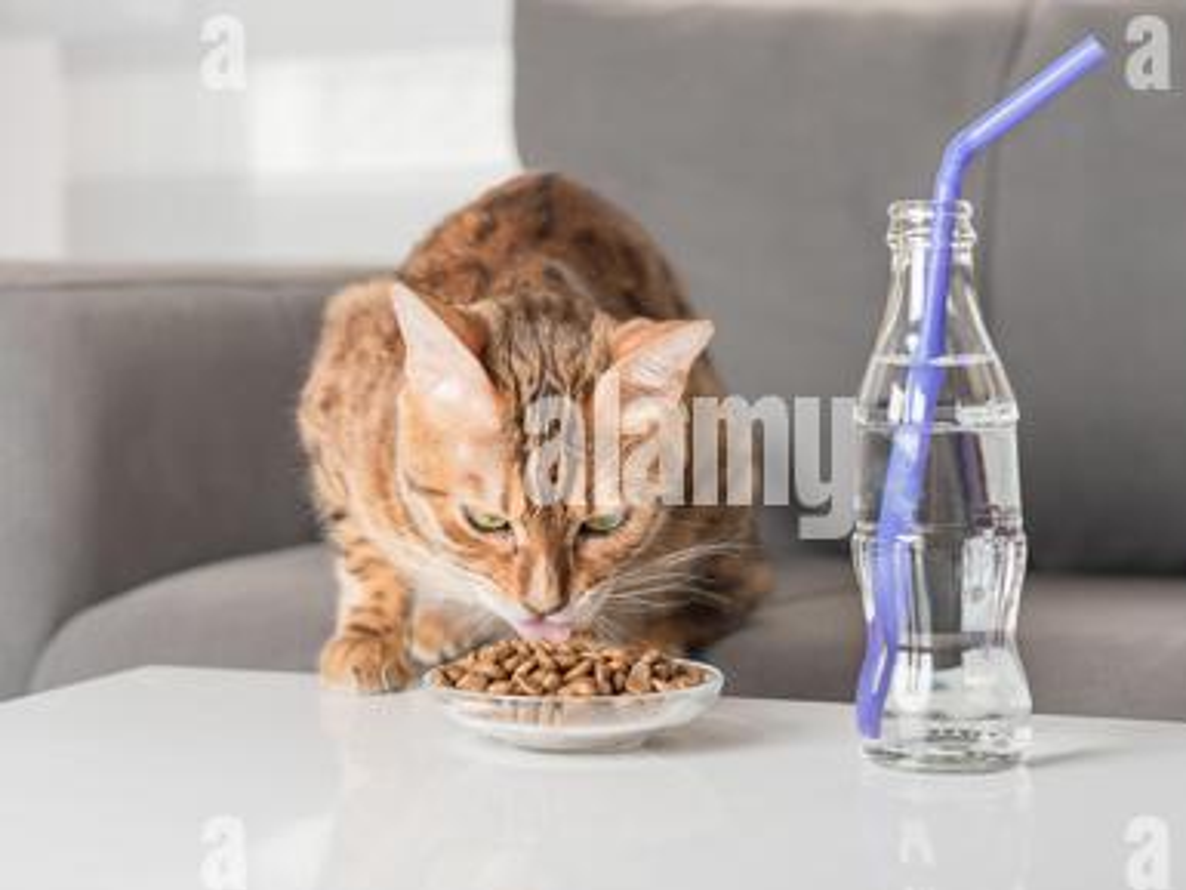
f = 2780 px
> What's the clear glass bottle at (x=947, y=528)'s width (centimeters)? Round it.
6
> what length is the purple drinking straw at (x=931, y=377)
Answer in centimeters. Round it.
24
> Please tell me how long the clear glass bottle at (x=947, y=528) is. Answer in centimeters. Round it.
19
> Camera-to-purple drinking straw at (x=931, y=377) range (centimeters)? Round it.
93
